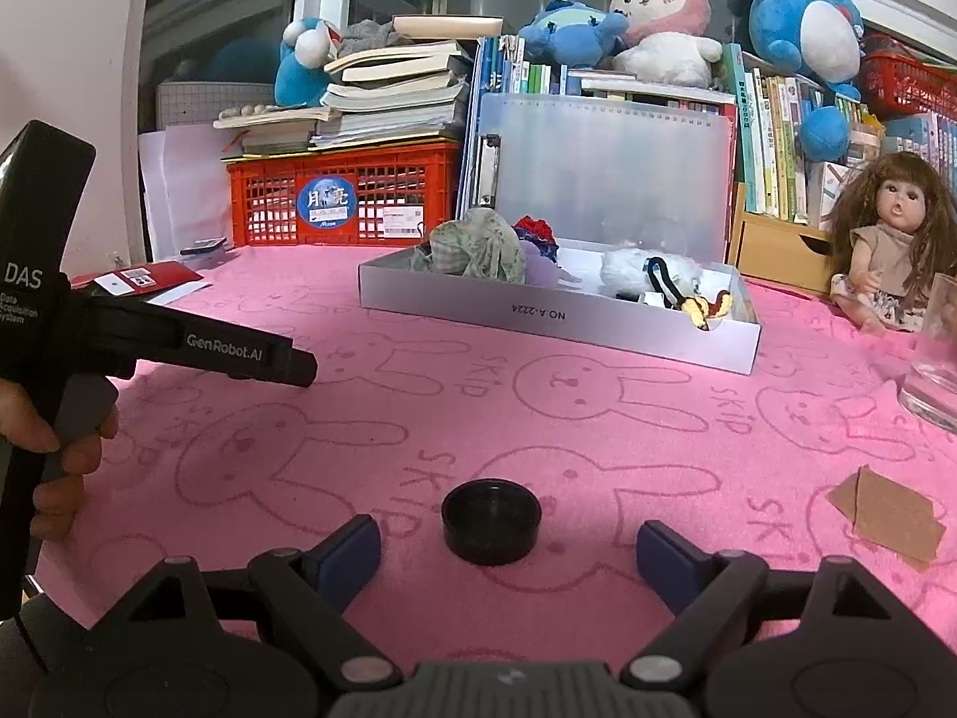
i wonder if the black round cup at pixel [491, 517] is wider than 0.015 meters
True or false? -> true
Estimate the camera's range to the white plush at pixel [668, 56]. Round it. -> approximately 52 centimeters
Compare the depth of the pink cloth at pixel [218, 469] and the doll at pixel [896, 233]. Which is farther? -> the doll
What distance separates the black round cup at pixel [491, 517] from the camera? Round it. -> approximately 16 centimeters
